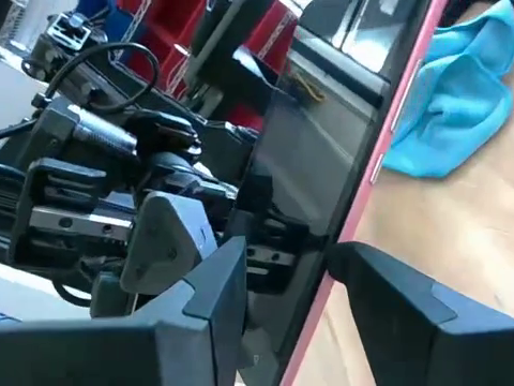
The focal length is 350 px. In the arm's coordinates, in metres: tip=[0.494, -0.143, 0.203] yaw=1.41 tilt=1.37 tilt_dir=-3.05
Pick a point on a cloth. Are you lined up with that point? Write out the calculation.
Cloth: pixel (463, 83)
Where the gripper would land if lowered vertically: (325, 265)
Offset right in the picture ≈ 0.076 m
Offset up in the picture ≈ 0.261 m
Picture right, in the arm's axes = (cos(yaw), sin(yaw)) = (cos(1.41), sin(1.41)) = (0.160, 0.987)
Picture up, in the arm's axes = (-sin(yaw), cos(yaw)) = (-0.987, 0.160)
Move = offset right × picture right + offset up × picture up = 0.076 × (0.160, 0.987) + 0.261 × (-0.987, 0.160) = (-0.245, 0.117) m
Goal = tip + move = (0.494, -0.143) + (-0.245, 0.117) = (0.249, -0.026) m
Distance to move = √((-0.245)² + 0.117²) = 0.272 m
Lined up (within 0.02 m)? 0.272 ≥ 0.02, so no
